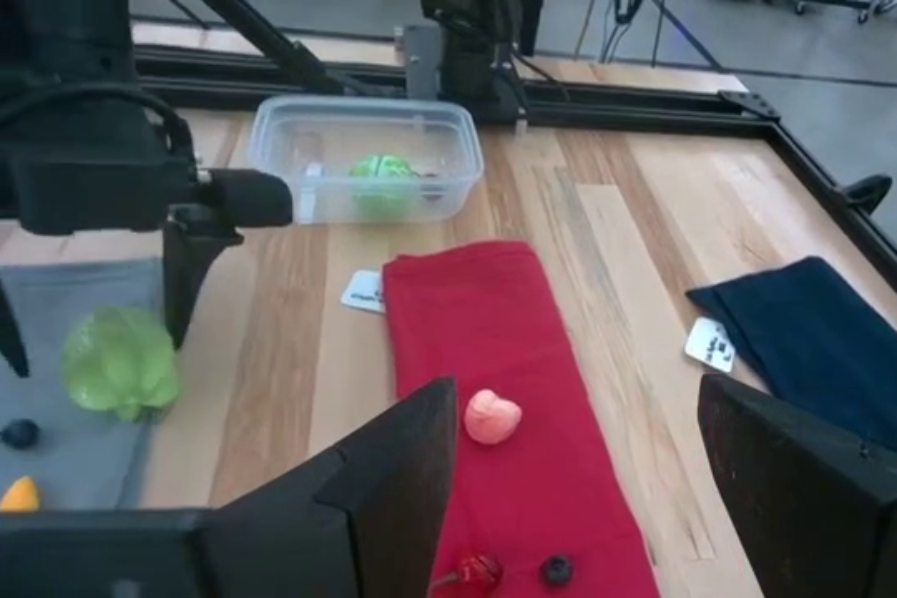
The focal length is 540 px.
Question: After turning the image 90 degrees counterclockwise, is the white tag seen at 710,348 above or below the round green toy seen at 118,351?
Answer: Above

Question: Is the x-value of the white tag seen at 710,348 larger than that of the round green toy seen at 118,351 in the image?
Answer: Yes

